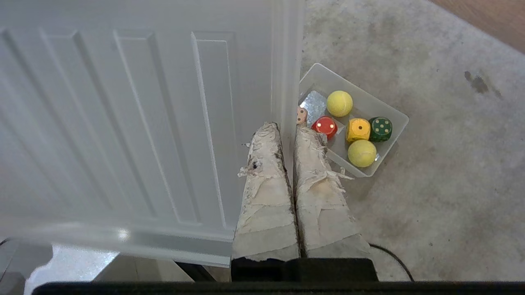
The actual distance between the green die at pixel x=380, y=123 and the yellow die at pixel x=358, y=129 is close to 5.4 centimetres.
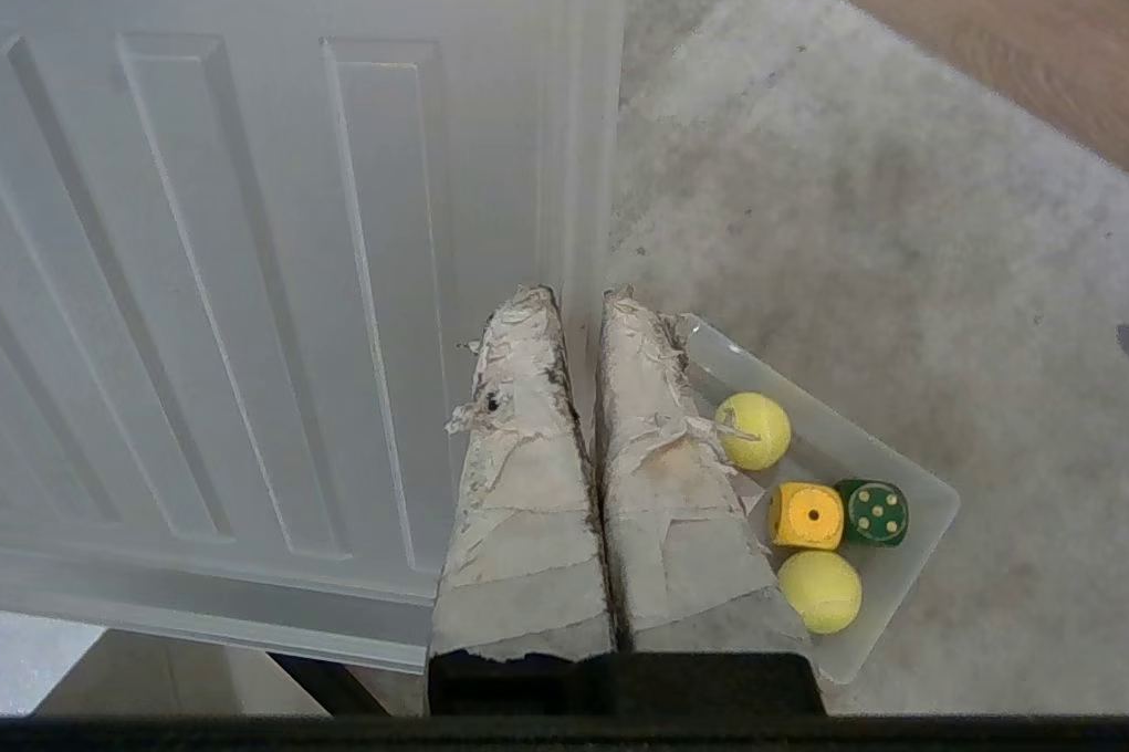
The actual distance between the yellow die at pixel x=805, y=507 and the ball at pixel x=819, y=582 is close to 5.9 centimetres.
